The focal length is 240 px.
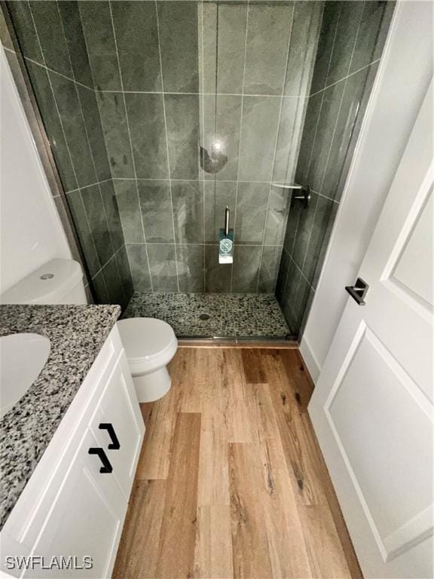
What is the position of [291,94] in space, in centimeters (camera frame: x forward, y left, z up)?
(163, -51, 133)

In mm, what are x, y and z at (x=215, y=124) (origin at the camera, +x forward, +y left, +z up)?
(1727, 14, 1194)

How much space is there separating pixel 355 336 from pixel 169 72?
1934mm

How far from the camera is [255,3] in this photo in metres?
1.40

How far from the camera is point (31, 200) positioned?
1116 millimetres

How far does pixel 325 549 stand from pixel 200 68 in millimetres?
2613

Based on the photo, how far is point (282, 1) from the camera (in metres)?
1.41

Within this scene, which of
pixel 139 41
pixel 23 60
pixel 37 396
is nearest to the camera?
pixel 37 396

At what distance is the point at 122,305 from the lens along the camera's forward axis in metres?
2.13

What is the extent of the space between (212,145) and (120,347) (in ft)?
5.31

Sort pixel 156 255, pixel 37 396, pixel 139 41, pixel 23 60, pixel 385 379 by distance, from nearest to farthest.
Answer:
pixel 37 396 < pixel 385 379 < pixel 23 60 < pixel 139 41 < pixel 156 255

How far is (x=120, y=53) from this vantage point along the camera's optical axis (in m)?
1.52

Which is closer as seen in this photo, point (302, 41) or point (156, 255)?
point (302, 41)

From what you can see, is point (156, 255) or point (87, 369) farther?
point (156, 255)

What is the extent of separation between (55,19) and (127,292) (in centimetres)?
175

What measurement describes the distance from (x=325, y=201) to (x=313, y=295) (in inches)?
22.6

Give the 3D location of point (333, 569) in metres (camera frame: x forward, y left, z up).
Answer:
(0.90, -0.44, -1.06)

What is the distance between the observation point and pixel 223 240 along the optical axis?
73.0 inches

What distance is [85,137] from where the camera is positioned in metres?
1.51

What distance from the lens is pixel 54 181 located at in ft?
4.04

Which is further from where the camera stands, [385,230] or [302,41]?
[302,41]

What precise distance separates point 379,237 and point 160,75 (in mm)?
1720

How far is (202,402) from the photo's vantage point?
1447 mm
